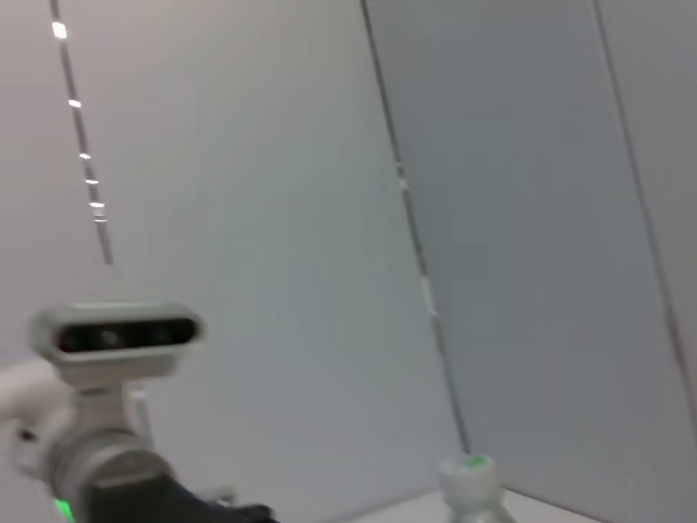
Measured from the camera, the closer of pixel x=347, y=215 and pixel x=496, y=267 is pixel x=496, y=267.
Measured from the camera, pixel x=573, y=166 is 61.5 cm away.
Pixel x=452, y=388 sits 89.8 cm from the camera.
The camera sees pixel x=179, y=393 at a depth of 79.6 cm.
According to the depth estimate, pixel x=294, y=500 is 82.8 cm from the camera.
